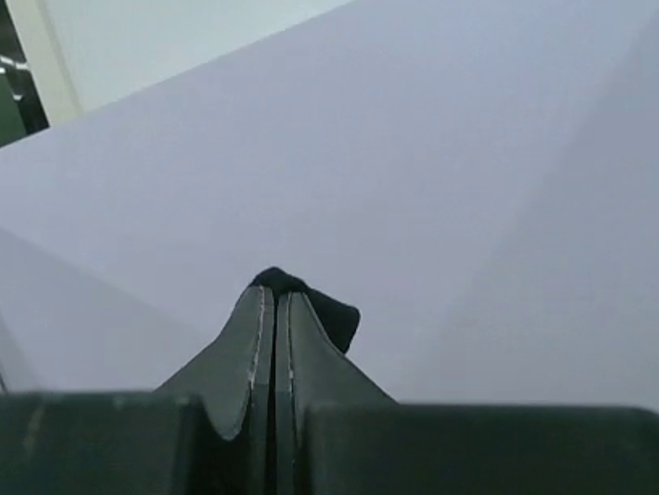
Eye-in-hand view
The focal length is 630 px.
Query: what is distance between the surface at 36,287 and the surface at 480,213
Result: About 70 centimetres.
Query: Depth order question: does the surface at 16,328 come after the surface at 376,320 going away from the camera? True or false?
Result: True
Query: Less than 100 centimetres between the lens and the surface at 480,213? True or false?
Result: True
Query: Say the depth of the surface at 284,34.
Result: I'd estimate 78 centimetres.
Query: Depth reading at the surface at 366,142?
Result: It's about 78 centimetres away.
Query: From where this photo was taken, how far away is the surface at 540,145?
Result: Roughly 73 centimetres.
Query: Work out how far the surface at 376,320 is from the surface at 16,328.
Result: Around 61 centimetres.
